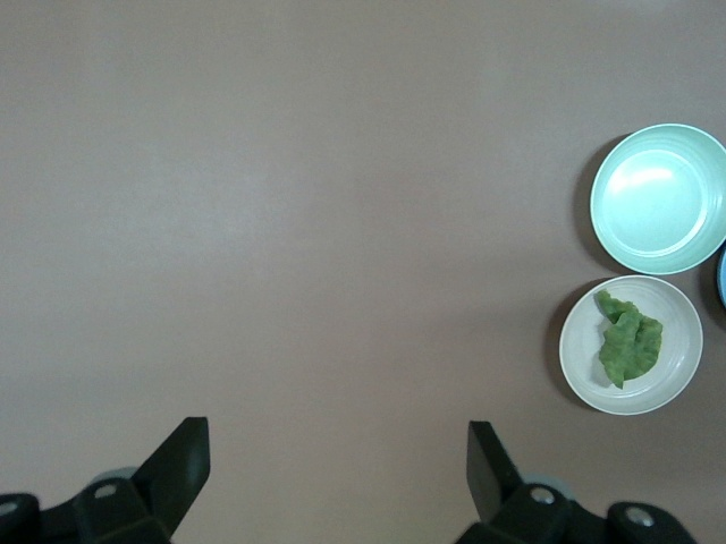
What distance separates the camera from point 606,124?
0.59m

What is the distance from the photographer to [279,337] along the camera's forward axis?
2.036 ft

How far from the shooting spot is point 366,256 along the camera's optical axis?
608 millimetres

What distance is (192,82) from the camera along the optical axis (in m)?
0.58

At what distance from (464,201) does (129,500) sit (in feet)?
1.82

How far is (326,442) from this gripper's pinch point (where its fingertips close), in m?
0.51

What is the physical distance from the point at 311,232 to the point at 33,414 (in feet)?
1.59

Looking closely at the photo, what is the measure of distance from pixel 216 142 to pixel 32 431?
0.50 m

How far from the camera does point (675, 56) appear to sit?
581 millimetres

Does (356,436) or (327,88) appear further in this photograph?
(356,436)

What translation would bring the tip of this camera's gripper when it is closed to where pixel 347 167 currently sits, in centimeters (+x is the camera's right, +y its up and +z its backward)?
(-1.5, 21.1, -43.0)

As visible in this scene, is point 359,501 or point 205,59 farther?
point 359,501

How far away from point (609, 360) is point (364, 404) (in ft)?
1.13

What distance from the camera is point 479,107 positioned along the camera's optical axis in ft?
1.92

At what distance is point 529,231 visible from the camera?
1.990 ft

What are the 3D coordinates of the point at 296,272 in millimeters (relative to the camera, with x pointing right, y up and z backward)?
(-97, 6, -610)

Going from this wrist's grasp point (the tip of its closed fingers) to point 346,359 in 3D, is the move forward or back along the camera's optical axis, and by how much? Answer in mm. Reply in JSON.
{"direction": "forward", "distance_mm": 460}

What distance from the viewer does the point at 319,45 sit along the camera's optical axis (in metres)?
0.58

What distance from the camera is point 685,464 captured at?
0.65 m

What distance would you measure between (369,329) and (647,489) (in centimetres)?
48.2

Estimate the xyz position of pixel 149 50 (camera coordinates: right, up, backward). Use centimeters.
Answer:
(-28.7, 30.0, -57.6)

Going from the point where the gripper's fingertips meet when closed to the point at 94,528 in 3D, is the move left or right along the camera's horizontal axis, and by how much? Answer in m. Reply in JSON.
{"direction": "left", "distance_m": 0.050}

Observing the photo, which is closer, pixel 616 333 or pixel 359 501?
pixel 616 333

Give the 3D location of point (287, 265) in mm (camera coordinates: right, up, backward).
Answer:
(-109, 15, -609)

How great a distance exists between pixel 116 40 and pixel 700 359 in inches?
36.30
